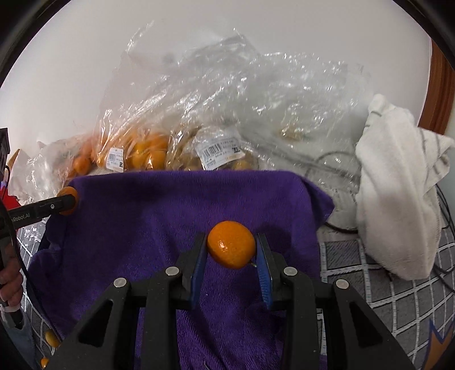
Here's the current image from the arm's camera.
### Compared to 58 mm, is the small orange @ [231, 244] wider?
no

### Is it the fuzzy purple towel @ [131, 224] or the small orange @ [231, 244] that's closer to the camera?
The small orange, by the look of it.

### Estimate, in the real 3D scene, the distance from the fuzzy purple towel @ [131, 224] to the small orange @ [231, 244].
137 mm

